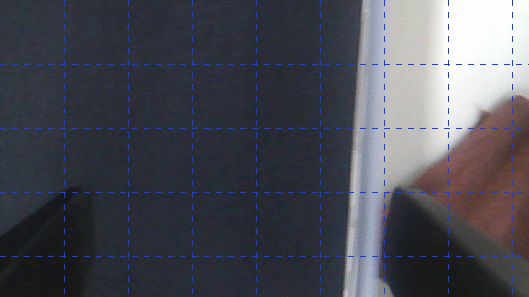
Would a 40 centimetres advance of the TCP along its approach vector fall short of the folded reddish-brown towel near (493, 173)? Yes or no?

no

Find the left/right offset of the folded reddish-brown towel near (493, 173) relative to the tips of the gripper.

right by 19.6 centimetres

